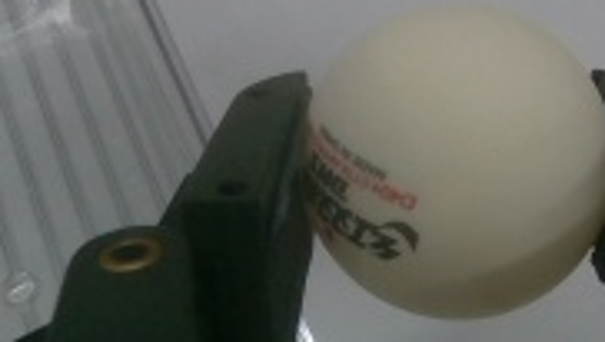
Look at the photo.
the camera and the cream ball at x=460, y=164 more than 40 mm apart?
yes

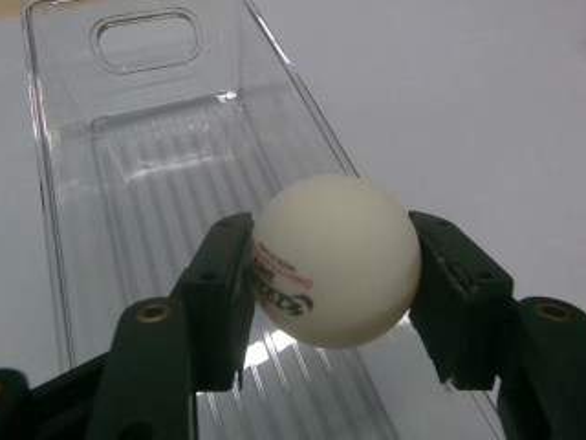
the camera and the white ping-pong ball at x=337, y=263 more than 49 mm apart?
yes

